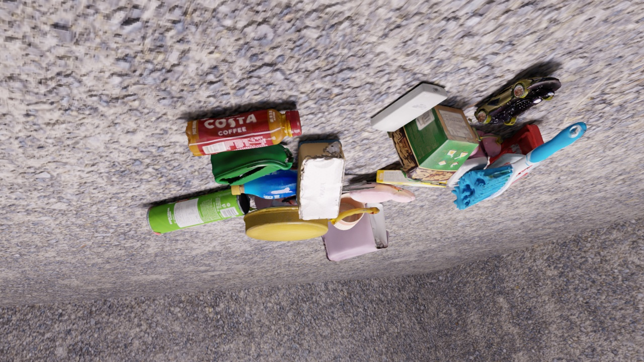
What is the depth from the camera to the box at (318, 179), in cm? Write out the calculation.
Edge pixels: (320, 140), (320, 219)
Actual span across the view ≈ 15.5 cm
Apparent span = 219 - 140 = 79 px
Focal length ≈ 460 px
Distance from the camera = focal length · actual span / apparent span = 460 · 15.5 / 79 = 90.3 cm
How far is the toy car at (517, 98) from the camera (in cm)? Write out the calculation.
Edge pixels: (478, 122), (559, 80)
Actual span across the view ≈ 15.2 cm
Apparent span = √((559 - 478)² + (122 - 80)²) = 91 px
Distance from the camera = focal length · actual span / apparent span = 460 · 15.2 / 91 = 76.8 cm
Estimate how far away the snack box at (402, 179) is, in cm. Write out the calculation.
Edge pixels: (376, 179), (445, 184)
Actual span across the view ≈ 15.9 cm
Apparent span = √((445 - 376)² + (184 - 179)²) = 69 px
Distance from the camera = focal length · actual span / apparent span = 460 · 15.9 / 69 = 106.0 cm
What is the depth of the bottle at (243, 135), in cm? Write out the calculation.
Edge pixels: (187, 139), (301, 122)
Actual span across the view ≈ 17.9 cm
Apparent span = √((301 - 187)² + (139 - 122)²) = 115 px
Distance from the camera = focal length · actual span / apparent span = 460 · 17.9 / 115 = 71.6 cm
